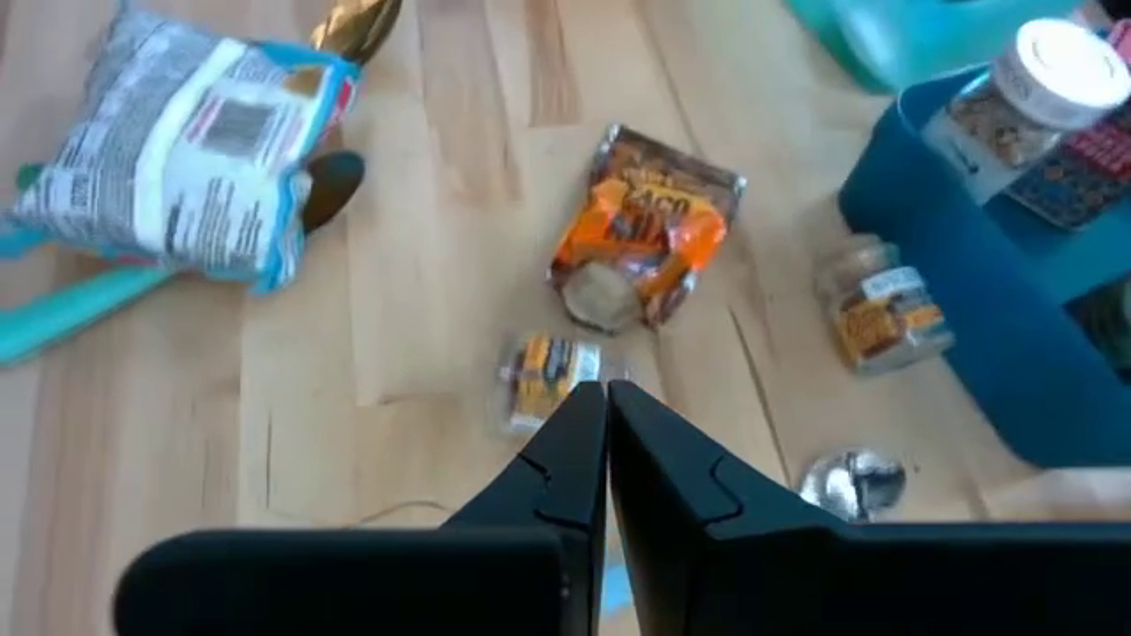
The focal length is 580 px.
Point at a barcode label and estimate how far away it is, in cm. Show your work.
Location: (241, 124)
Opposite edges: (213, 118), (265, 136)
Size in pixels = √((265 − 213)² + (136 − 118)²) = 55 px
Actual size ≈ 2.1 cm
Depth = focal length × actual size ÷ size in pixels = 580 × 2.1 ÷ 55 = 22.1 cm
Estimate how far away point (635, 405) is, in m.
0.092
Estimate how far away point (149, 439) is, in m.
0.224
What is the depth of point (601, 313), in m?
0.255
